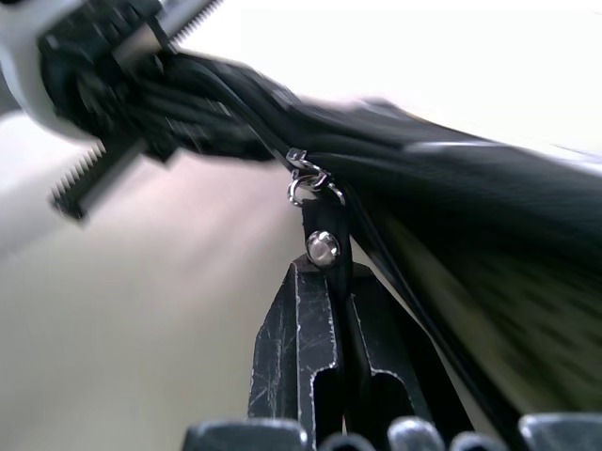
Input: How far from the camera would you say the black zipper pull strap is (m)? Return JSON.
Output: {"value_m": 0.079}
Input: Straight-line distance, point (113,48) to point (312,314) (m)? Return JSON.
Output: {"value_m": 0.114}
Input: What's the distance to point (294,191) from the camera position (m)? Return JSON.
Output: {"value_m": 0.094}
